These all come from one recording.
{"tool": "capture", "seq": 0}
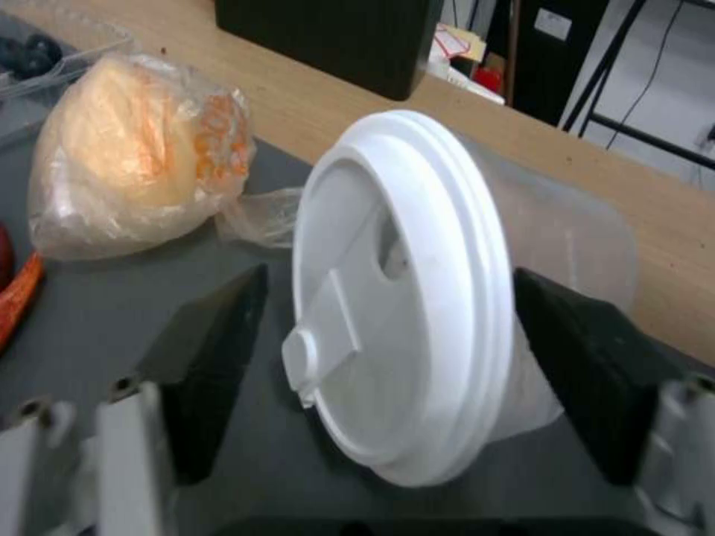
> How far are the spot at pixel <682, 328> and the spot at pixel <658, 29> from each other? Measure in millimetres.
2225 millimetres
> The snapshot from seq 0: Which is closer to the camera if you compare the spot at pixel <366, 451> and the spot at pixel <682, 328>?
The spot at pixel <366, 451>
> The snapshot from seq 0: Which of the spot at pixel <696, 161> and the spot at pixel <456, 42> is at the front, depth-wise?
The spot at pixel <456, 42>
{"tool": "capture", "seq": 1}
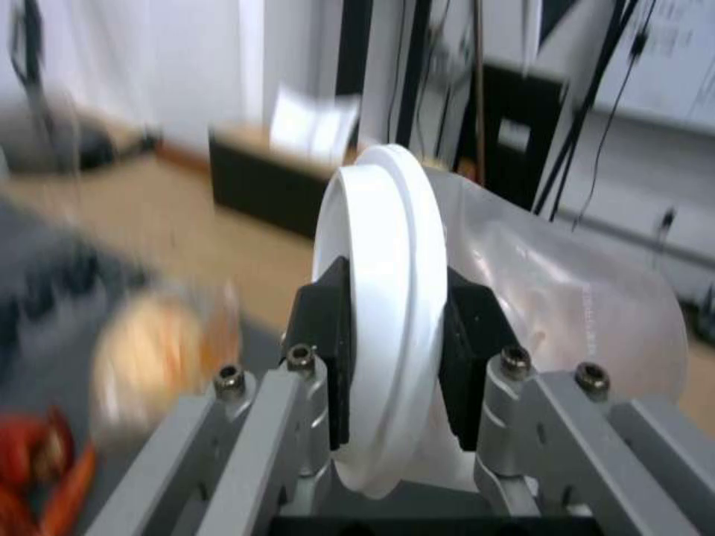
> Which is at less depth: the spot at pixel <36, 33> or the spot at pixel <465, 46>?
The spot at pixel <36, 33>
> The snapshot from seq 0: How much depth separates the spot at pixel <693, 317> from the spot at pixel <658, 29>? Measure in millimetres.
1550 millimetres
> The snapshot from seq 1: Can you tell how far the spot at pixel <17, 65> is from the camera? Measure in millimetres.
667 millimetres
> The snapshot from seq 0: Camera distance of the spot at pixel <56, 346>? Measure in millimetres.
139 millimetres
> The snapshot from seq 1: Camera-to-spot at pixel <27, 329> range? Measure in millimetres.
286 millimetres
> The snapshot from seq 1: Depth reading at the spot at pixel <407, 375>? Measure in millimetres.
101 millimetres
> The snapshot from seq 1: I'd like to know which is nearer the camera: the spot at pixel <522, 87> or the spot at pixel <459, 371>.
The spot at pixel <459, 371>
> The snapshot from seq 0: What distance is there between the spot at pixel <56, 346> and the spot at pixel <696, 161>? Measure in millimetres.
2689 millimetres
